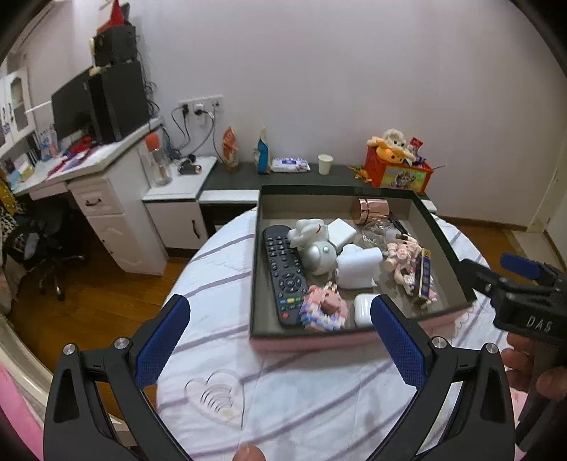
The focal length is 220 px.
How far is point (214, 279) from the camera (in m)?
0.280
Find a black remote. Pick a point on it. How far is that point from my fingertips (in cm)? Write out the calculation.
Where the fingertips would meet: pixel (278, 290), depth ≈ 13.1 cm
Black remote: pixel (284, 269), depth ≈ 27.5 cm
Ahead = object depth - fingertip depth = 27.5 - 13.1 = 14.4 cm
Right of the fingertips ≈ 0.7 cm
Down from the fingertips ≈ 1.1 cm
Total distance = √(ahead² + right² + down²) = √(14.4² + 0.7² + 1.1²) = 14.5 cm
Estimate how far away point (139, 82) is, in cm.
72.6
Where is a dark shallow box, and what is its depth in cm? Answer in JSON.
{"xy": [443, 244], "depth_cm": 26.2}
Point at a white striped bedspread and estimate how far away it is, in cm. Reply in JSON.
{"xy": [284, 390], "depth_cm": 18.3}
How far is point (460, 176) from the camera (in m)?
1.135
